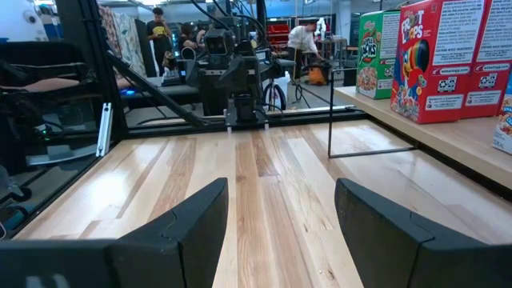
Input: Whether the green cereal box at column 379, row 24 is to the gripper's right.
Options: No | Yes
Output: Yes
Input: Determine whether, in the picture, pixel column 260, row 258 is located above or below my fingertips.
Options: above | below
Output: below
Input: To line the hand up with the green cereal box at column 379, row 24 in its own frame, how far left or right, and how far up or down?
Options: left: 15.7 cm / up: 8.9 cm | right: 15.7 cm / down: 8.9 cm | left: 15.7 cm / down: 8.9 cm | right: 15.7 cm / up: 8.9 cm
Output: right: 15.7 cm / up: 8.9 cm
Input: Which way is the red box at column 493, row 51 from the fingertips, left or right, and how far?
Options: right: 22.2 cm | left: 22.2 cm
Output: right: 22.2 cm
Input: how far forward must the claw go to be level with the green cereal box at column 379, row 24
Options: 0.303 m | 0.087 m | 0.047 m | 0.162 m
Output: 0.303 m
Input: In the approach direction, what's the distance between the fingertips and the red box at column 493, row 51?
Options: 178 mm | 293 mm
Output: 178 mm
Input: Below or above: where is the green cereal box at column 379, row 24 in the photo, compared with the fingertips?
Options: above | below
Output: above
